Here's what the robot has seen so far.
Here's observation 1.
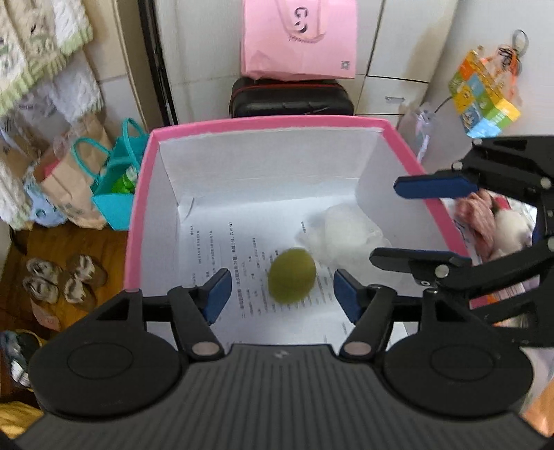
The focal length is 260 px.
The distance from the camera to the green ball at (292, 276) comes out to 200 millimeters.
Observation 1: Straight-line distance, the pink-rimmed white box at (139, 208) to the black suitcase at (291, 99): 615 millimeters.
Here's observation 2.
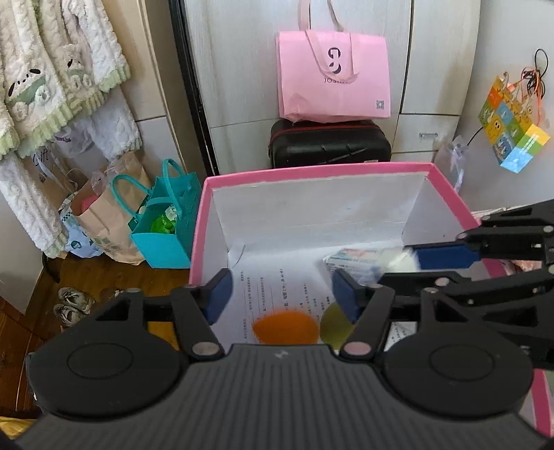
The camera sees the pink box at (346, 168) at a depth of 207 millimeters.
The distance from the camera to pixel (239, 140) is 874 millimeters.
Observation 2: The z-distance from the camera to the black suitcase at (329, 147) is 686 millimeters.
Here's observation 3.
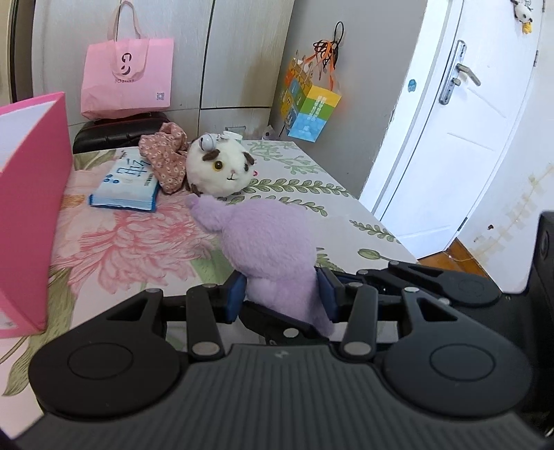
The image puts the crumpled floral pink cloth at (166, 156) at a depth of 271 millimeters.
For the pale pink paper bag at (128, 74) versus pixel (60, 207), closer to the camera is pixel (60, 207).
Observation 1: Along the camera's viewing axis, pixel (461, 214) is 256 millimeters out.
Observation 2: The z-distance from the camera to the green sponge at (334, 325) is 189 millimeters.
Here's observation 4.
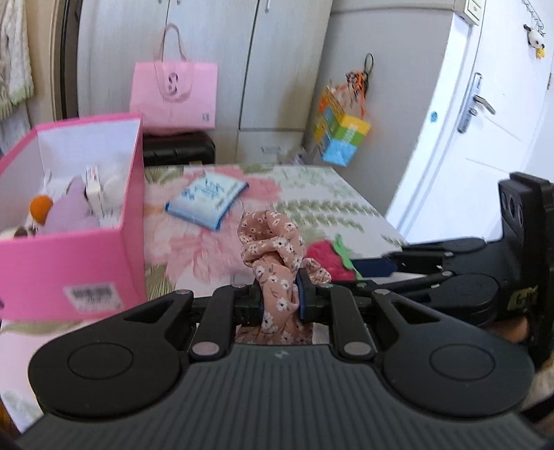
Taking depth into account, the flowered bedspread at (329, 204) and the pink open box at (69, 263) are 388 millimeters apart.
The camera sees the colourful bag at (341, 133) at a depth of 835 millimeters.
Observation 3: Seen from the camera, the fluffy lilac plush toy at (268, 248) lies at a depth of 138 millimeters.
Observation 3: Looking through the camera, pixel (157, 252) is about 218 millimeters away.
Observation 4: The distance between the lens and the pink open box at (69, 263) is 139 millimeters.
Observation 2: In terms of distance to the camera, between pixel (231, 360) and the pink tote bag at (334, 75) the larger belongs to the pink tote bag at (334, 75).
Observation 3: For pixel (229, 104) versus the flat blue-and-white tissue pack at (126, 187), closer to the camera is the flat blue-and-white tissue pack at (126, 187).
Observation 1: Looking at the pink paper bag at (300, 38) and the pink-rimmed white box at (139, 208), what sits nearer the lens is the pink-rimmed white box.
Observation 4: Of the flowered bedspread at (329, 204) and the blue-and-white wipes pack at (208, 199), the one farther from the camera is the flowered bedspread.
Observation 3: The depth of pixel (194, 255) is 227 millimeters.
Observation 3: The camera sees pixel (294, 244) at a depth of 143 millimeters.
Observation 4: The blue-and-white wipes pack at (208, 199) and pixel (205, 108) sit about 631 millimeters from each other.
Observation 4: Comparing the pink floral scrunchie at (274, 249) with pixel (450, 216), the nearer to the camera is the pink floral scrunchie at (274, 249).
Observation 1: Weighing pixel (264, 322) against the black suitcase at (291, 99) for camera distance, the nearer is pixel (264, 322).
